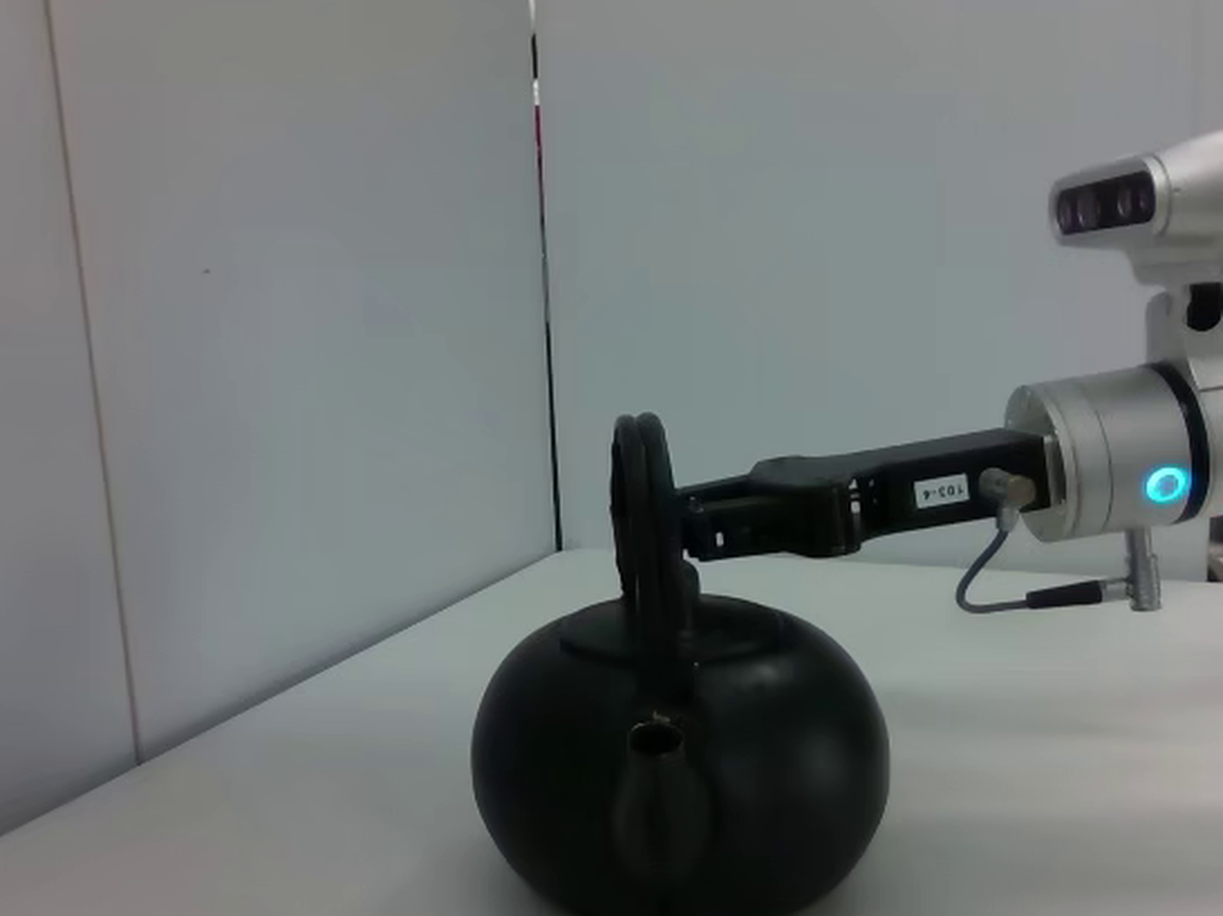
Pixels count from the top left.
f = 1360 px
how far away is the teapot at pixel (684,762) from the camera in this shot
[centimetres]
About 39.8 cm from the camera.
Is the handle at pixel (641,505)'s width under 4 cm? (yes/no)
yes
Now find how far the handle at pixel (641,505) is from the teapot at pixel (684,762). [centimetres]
That's roughly 7.7 cm.
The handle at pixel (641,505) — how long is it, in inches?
Probably 2.9 in.
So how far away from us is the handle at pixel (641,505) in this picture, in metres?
0.410 m.
